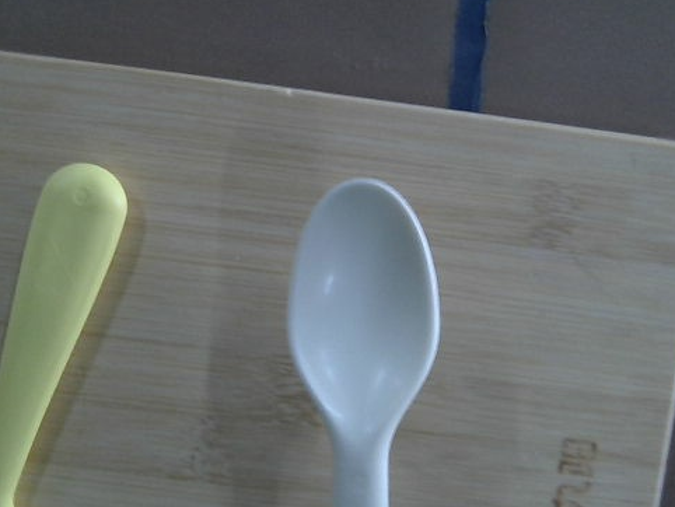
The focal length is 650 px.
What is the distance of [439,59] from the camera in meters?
0.19

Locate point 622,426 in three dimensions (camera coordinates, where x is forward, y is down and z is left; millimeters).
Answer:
(189, 50, -82)

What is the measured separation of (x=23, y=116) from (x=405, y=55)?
4.23 inches

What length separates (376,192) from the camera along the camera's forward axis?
17.0 centimetres

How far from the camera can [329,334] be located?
159mm

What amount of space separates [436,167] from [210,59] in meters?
0.07

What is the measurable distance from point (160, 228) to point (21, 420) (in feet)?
0.21

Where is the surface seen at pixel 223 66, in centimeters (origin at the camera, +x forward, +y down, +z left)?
(18.6, -5.3, 3.3)

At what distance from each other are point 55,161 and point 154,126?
28mm

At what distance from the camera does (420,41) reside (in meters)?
0.19

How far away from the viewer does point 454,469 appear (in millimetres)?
185

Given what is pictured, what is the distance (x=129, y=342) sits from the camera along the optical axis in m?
0.18

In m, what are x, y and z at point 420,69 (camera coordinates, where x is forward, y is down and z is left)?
(0.190, -0.053, -0.024)

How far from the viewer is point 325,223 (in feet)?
0.55

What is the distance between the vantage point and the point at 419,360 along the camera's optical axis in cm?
15.8

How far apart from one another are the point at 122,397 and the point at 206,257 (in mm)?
45

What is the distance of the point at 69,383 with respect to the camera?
17.5 centimetres

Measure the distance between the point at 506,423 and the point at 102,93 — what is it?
146mm
